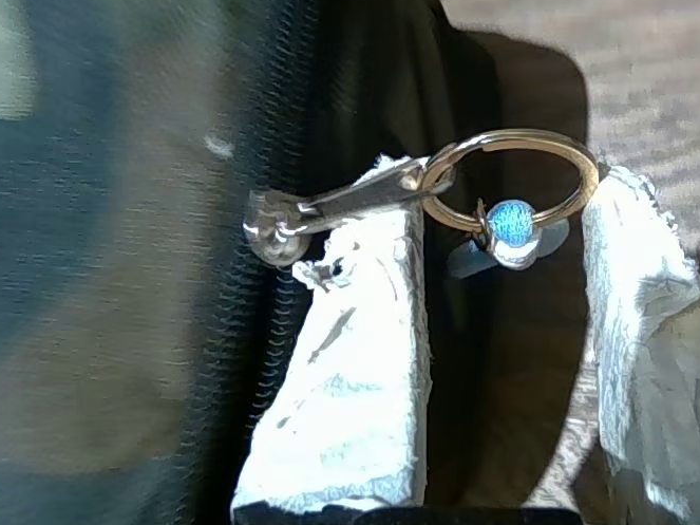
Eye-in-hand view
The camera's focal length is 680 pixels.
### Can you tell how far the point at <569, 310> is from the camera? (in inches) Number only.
10.2

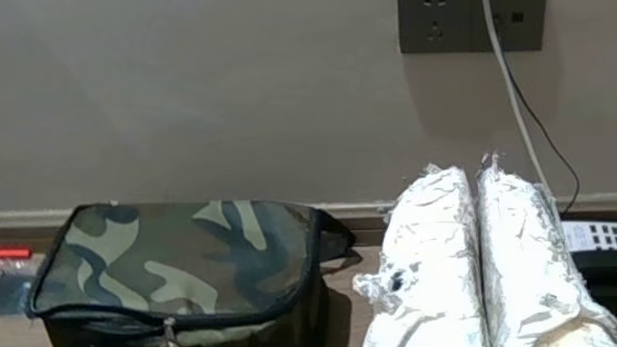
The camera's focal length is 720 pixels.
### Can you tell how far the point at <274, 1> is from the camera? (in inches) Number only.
34.6

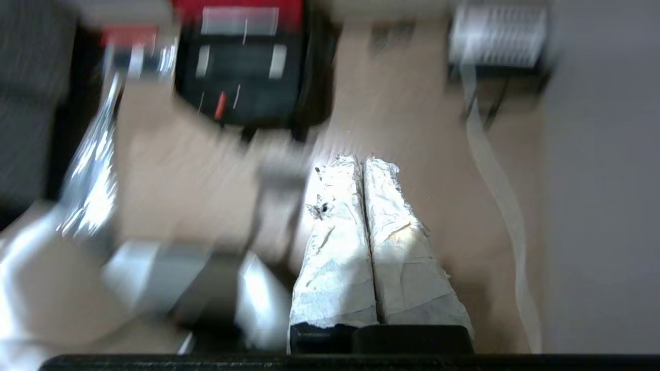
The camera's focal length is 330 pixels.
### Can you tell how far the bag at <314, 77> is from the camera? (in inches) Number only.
26.9

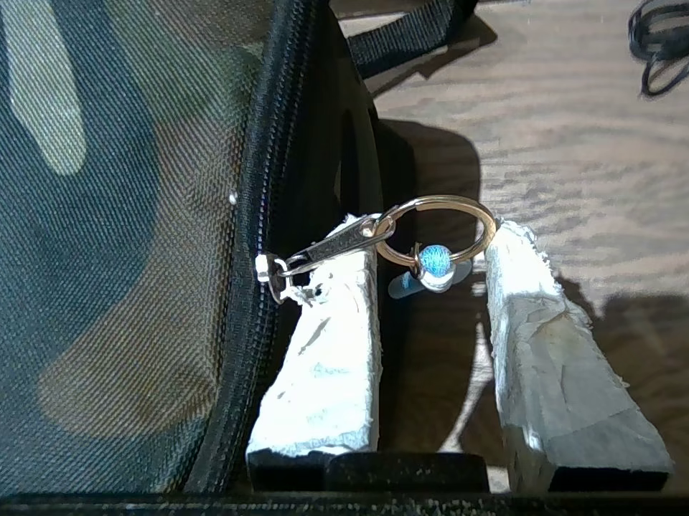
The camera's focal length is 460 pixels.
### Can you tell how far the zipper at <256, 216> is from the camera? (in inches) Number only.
4.6

